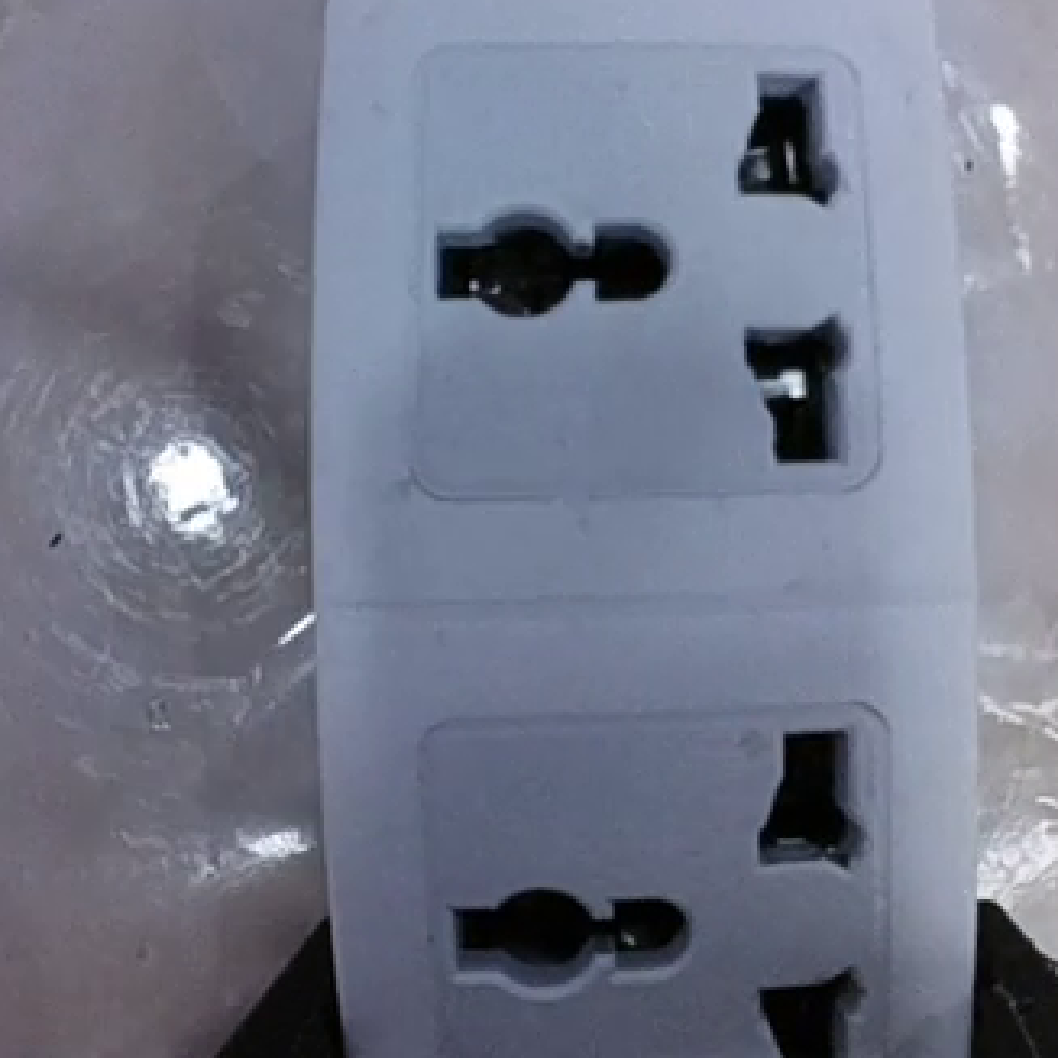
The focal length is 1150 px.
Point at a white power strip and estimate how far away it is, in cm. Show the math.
Location: (645, 464)
Endpoints: (316, 540), (973, 531)
Size in pixels = sqrt((973 - 316)^2 + (540 - 531)^2) = 657 px
Physical size ≈ 4.9 cm
Depth = focal length * physical size / size in pixels = 1150 * 4.9 / 657 = 8.6 cm
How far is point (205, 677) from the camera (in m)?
0.10
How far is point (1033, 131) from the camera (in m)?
0.13
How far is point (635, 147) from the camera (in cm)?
8.6
